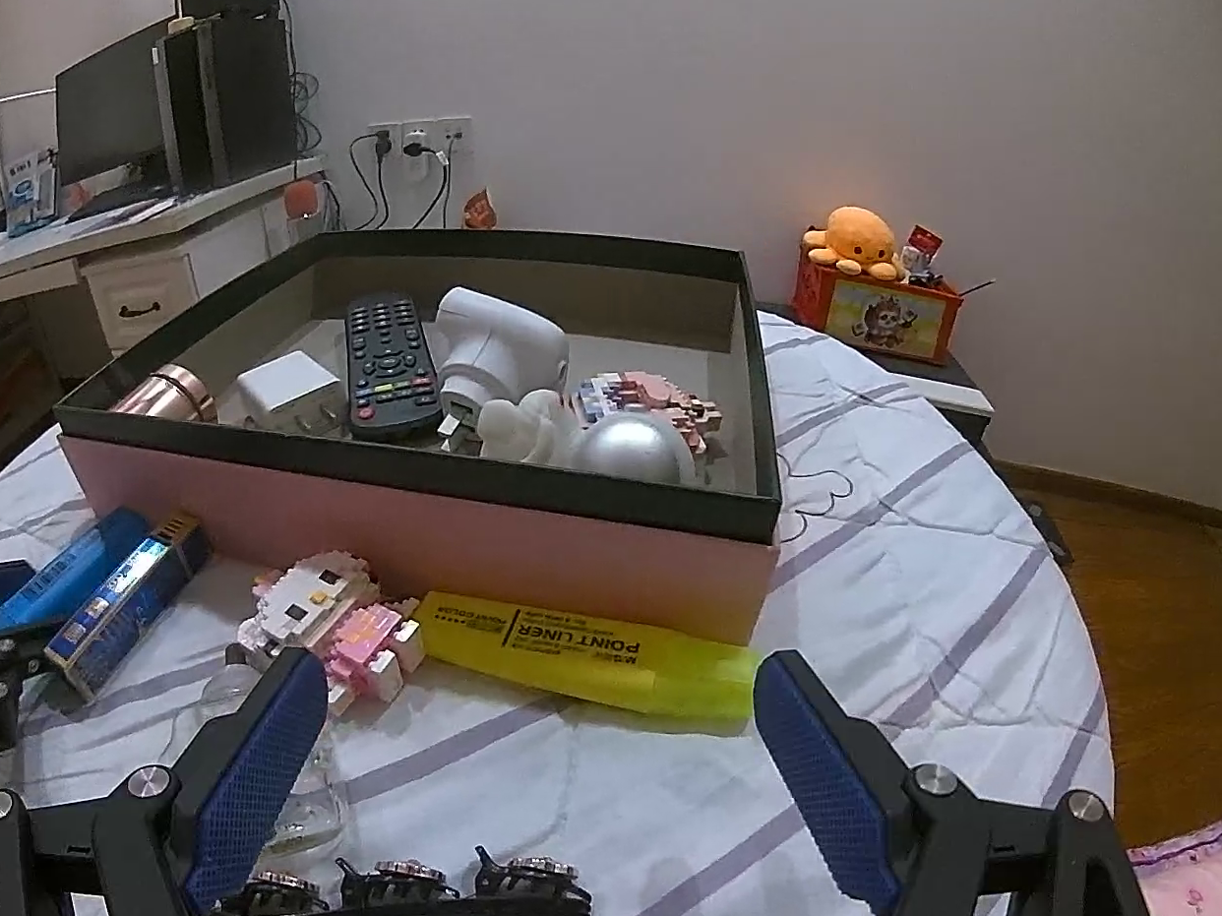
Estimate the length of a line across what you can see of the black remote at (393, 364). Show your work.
Physical size ≈ 4.1 cm
Edge pixels: (347, 373), (430, 357)
Size in the image = √((430 − 347)² + (373 − 357)²) = 85 px
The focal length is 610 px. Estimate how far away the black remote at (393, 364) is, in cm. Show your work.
Distance = focal length × physical size ÷ size in the image = 610 × 4.1 ÷ 85 = 29.4 cm
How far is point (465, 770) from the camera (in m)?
0.144
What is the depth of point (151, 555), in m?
0.183
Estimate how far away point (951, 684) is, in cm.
15.1
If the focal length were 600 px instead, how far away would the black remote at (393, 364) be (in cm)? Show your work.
Distance = focal length × physical size ÷ size in the image = 600 × 4.1 ÷ 85 = 28.9 cm
